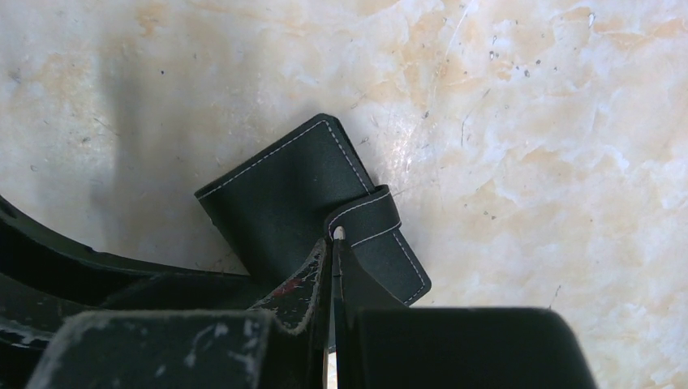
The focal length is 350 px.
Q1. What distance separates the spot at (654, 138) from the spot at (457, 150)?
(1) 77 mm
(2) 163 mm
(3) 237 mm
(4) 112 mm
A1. (4)

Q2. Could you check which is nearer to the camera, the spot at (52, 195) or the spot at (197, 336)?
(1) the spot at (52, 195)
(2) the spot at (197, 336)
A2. (2)

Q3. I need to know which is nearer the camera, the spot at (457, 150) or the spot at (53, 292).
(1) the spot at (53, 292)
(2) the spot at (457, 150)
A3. (1)

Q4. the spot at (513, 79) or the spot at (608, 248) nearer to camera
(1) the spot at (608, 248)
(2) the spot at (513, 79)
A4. (2)

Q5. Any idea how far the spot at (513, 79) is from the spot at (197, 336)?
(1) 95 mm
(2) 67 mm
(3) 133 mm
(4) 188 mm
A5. (4)

